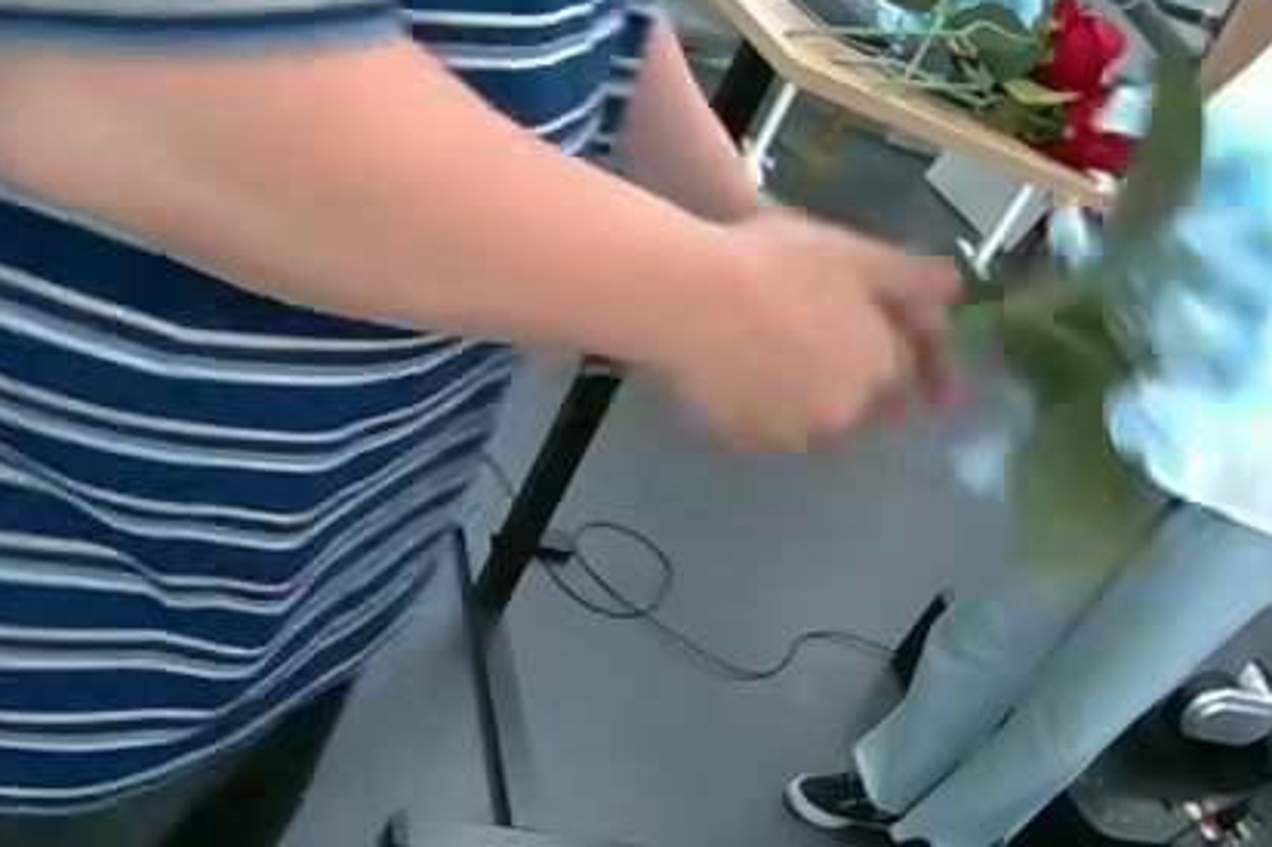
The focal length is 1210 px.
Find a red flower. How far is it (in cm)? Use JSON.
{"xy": [1082, 53], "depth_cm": 110.6}
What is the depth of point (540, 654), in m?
1.981
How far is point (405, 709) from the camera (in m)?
1.749
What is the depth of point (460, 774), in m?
1.697
